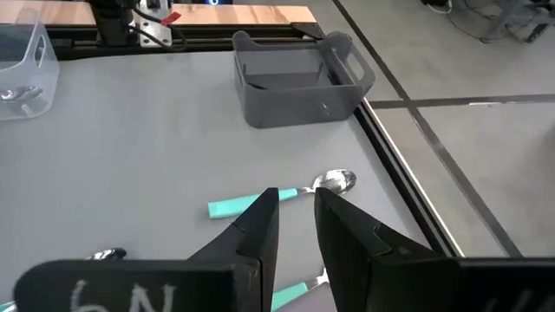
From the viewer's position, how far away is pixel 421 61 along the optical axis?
7.137ft

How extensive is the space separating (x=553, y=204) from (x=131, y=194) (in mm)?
2080

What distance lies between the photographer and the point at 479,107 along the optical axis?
6.341 ft

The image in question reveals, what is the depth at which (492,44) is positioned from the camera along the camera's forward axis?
8.280ft

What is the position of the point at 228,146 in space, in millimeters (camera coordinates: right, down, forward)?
(-66, -11, 393)

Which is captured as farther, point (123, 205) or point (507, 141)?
point (507, 141)

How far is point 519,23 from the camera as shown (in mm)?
2562

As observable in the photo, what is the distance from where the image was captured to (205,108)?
428 millimetres

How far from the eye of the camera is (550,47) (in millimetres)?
2649

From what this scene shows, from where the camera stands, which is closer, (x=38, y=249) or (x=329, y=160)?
(x=38, y=249)

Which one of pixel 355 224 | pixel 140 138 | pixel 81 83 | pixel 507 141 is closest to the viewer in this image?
pixel 355 224

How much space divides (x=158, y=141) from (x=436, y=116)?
187.6cm

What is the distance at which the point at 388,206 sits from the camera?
1.227 ft

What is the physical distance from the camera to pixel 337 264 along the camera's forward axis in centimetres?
8.3

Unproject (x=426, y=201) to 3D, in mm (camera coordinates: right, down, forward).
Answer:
(199, 63, 370)

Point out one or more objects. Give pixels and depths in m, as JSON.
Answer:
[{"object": "teal-handled spoon", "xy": [286, 195], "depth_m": 0.349}]

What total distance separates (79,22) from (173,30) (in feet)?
0.585

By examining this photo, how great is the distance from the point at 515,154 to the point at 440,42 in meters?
1.203
